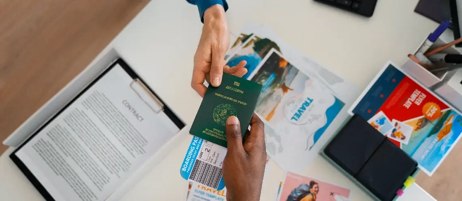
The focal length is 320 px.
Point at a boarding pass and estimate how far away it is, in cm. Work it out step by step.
Location: (204, 163)
Edge pixels: (195, 136), (212, 188)
Apparent size = sqrt((212 - 195)^2 + (188 - 136)^2) = 55 px
Real size ≈ 8.8 cm
Distance from the camera = focal length * real size / apparent size = 320 * 8.8 / 55 = 51.2 cm
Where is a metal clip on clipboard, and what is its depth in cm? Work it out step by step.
Location: (147, 96)
Edge pixels: (133, 79), (161, 111)
Apparent size = sqrt((161 - 133)^2 + (111 - 79)^2) = 43 px
Real size ≈ 9.3 cm
Distance from the camera = focal length * real size / apparent size = 320 * 9.3 / 43 = 69.2 cm
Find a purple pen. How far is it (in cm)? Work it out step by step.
Location: (434, 36)
Edge pixels: (418, 52), (448, 20)
Apparent size = sqrt((448 - 418)^2 + (52 - 20)^2) = 44 px
Real size ≈ 8.6 cm
Distance from the camera = focal length * real size / apparent size = 320 * 8.6 / 44 = 62.5 cm
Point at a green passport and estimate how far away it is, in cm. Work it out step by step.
Location: (225, 107)
Edge pixels: (197, 136), (251, 81)
Apparent size = sqrt((251 - 197)^2 + (136 - 81)^2) = 77 px
Real size ≈ 12.7 cm
Distance from the camera = focal length * real size / apparent size = 320 * 12.7 / 77 = 52.8 cm
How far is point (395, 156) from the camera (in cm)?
61.6
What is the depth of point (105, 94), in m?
0.70
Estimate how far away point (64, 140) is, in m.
0.69
